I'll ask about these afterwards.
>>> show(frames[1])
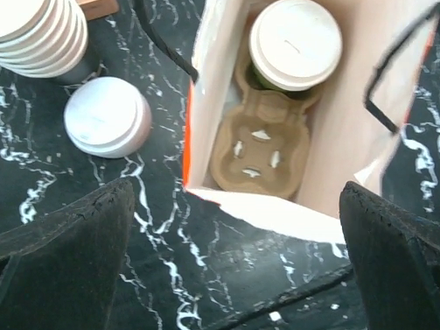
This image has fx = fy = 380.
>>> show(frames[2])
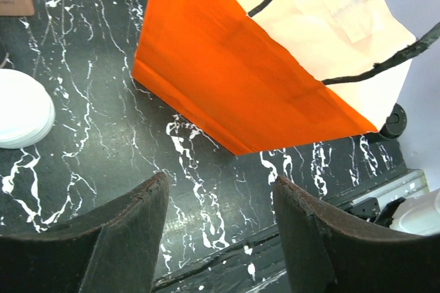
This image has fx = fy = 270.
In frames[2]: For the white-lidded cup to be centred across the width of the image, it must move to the right.
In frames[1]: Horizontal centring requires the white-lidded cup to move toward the right.
